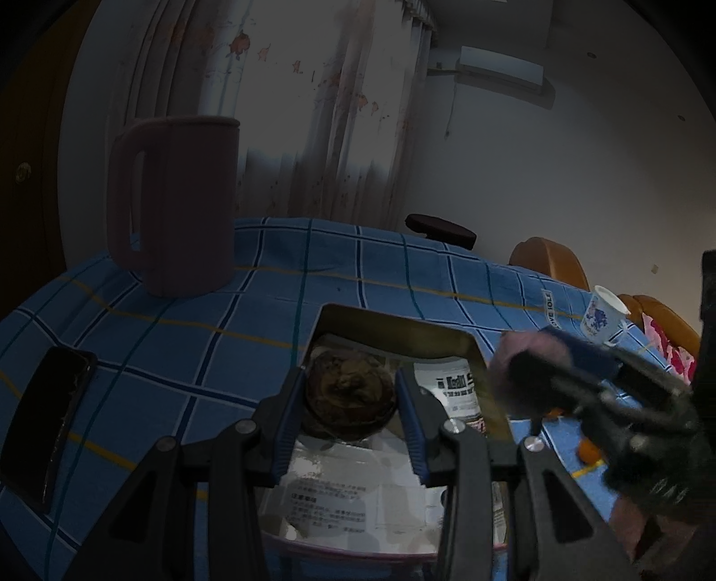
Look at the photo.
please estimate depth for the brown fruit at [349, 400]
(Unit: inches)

4.0

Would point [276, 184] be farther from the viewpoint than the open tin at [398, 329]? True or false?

True.

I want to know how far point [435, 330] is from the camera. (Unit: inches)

9.7

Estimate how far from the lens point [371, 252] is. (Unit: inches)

16.3

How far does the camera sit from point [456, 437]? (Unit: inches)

2.7

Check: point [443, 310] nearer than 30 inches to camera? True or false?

True.

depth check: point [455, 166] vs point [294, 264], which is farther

point [455, 166]

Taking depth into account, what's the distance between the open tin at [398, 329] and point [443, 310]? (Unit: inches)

5.8

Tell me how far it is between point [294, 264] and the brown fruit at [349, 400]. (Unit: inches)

12.5

